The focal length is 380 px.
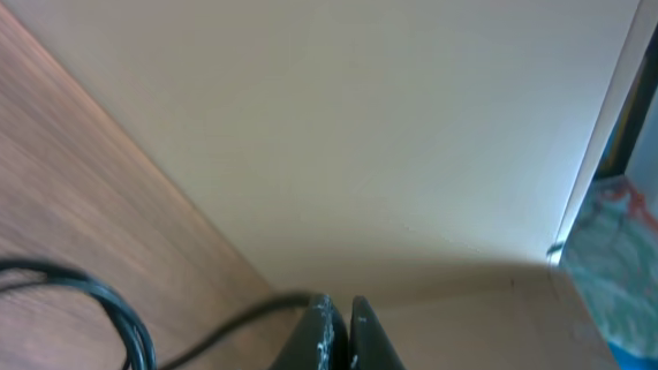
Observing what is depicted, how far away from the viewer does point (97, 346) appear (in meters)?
0.459

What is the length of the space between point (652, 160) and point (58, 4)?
2.956m

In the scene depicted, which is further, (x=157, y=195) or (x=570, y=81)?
(x=157, y=195)

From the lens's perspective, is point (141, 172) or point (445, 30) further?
point (141, 172)

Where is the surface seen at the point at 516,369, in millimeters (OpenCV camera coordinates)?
(459, 450, 892)

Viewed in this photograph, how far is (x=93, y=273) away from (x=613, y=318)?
106.76 inches

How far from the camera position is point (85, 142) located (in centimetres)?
50.9

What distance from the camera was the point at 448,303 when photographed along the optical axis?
3.435ft

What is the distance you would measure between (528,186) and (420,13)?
17.35 inches

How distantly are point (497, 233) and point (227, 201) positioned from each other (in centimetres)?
59.8

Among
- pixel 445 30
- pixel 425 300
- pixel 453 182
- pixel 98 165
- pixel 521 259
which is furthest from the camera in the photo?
pixel 425 300

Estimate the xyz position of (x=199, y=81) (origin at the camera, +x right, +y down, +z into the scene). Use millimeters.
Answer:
(-179, -145, 524)

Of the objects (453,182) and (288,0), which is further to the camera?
(453,182)

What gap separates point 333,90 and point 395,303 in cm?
75.6

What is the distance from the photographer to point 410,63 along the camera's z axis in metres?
0.513

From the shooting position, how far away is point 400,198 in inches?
28.92

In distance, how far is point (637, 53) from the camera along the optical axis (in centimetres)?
51.5

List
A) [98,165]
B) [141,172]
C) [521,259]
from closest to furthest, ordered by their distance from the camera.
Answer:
[98,165]
[141,172]
[521,259]

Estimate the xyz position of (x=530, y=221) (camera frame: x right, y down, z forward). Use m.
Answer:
(0.451, 0.082, 0.814)

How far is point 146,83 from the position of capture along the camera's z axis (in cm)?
52.5

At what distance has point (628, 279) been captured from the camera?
7.428 feet

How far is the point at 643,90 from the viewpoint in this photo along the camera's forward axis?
2.103 metres

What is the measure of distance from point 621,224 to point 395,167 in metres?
2.637
